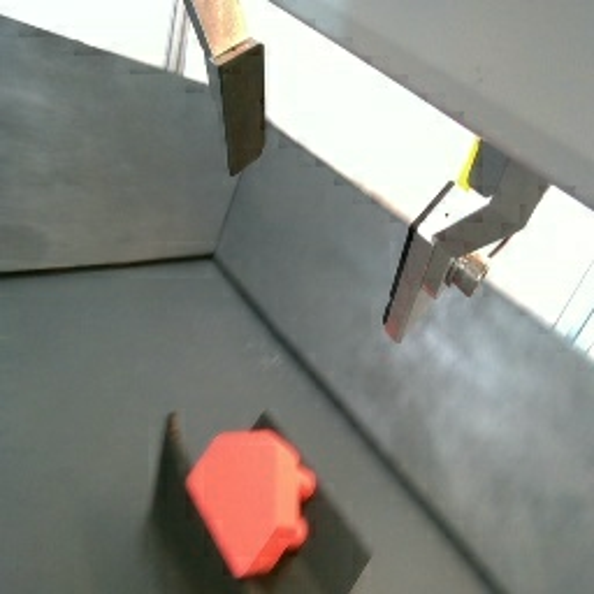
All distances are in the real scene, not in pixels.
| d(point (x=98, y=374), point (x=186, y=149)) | 12in |
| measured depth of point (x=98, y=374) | 13in |
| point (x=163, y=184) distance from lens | 19in |
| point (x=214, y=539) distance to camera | 8in |
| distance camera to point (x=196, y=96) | 22in |
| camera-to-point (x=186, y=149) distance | 21in |
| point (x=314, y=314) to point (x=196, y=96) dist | 12in |
